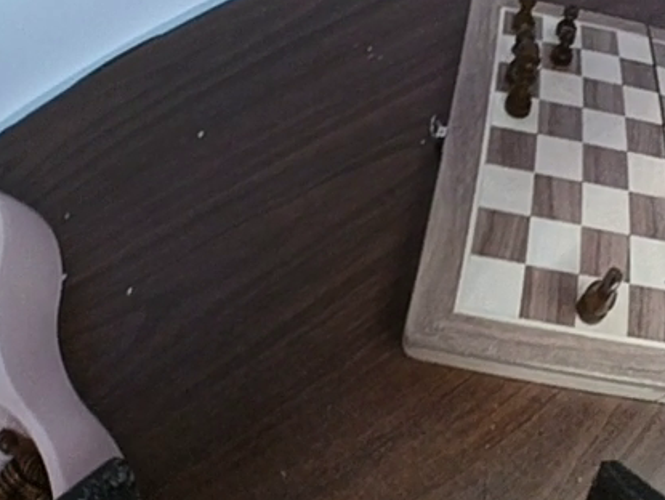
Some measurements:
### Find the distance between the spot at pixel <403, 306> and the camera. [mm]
294 millimeters

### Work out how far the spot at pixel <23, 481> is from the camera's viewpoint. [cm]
24.4 centimeters

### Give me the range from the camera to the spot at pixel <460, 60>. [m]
0.346 meters

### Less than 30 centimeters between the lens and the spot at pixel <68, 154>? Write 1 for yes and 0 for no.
0

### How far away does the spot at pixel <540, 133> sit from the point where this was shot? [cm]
30.9 centimeters

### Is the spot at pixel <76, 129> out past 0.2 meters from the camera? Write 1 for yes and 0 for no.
1

